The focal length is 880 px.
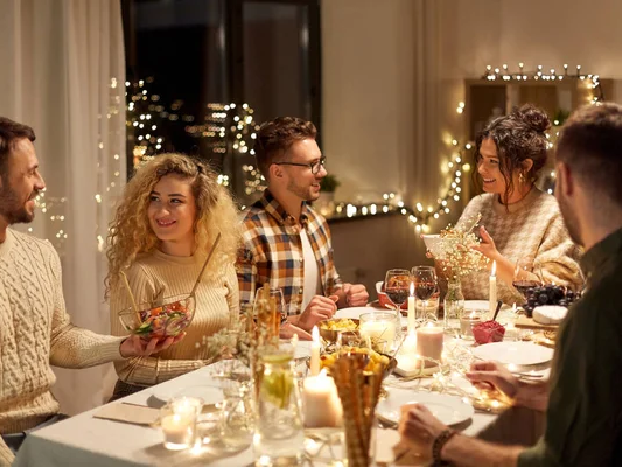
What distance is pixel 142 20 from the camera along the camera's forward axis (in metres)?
4.91

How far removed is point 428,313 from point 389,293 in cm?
16

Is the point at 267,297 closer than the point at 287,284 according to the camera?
Yes

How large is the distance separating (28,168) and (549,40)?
4629 mm

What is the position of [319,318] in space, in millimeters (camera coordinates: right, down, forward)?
(27, 276, 2873)

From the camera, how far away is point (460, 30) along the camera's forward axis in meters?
6.37

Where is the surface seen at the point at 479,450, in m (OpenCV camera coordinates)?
(0.32, 0.41, 1.67)

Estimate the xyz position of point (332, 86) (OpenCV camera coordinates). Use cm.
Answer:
(14, -99, 595)

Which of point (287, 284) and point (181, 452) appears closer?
point (181, 452)

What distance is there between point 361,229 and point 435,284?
10.3 ft

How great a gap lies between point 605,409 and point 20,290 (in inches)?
66.0

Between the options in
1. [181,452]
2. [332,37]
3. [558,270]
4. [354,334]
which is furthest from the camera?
[332,37]

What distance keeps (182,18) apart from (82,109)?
1712mm

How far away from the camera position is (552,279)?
3.09 metres

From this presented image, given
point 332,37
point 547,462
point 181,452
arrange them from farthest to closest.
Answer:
point 332,37 > point 181,452 > point 547,462

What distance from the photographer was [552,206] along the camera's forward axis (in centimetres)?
354

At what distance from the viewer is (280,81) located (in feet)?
19.3

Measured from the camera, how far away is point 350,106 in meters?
6.03

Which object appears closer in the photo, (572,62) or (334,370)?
(334,370)

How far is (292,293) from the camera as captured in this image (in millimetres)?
3392

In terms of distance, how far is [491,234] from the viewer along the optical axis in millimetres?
3633

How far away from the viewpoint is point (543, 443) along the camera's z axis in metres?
1.55

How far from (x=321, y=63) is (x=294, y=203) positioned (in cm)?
264
